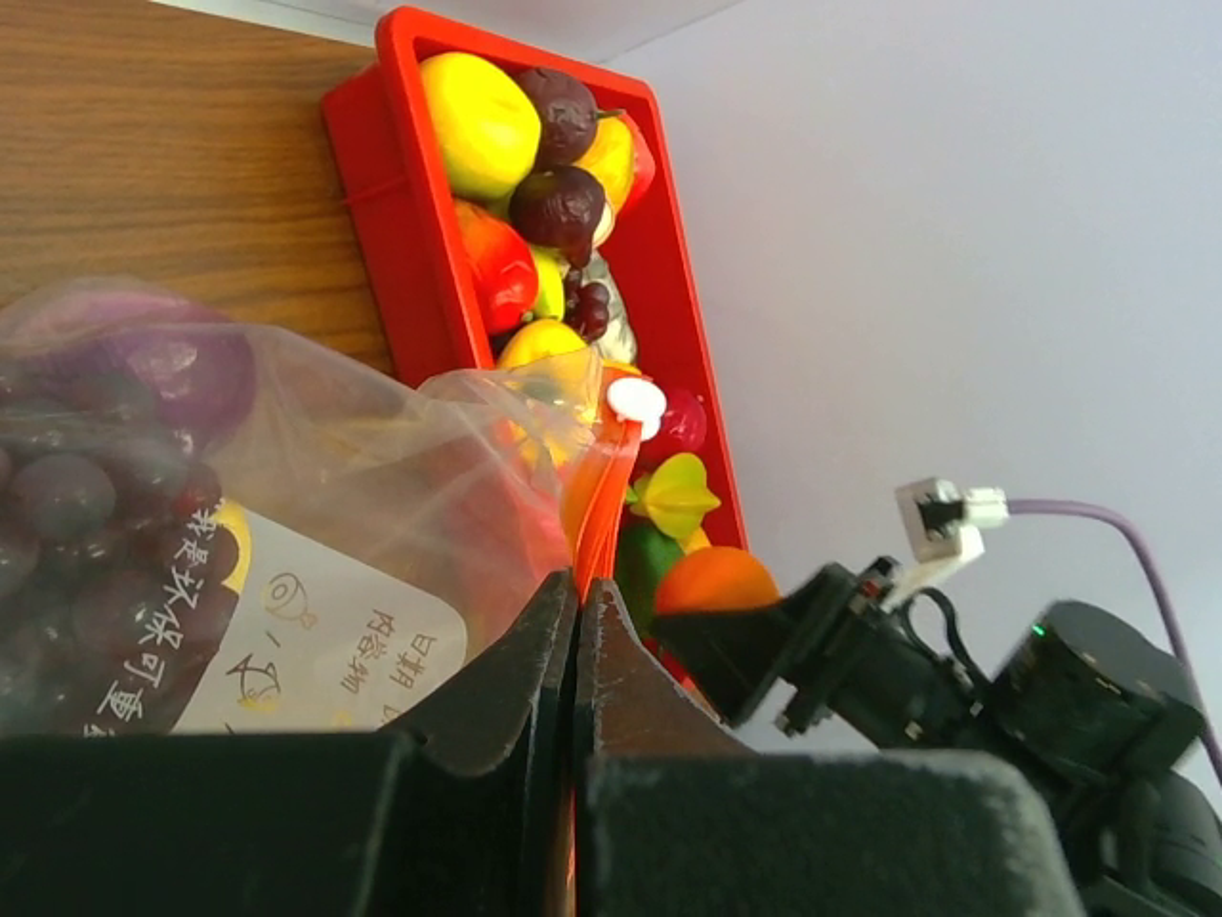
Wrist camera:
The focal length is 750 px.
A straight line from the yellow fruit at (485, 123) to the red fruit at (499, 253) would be 2.5 in long.
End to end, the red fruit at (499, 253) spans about 2.5 in.
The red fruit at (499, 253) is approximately 1.3 in in width.
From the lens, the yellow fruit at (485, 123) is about 14.6 in away.
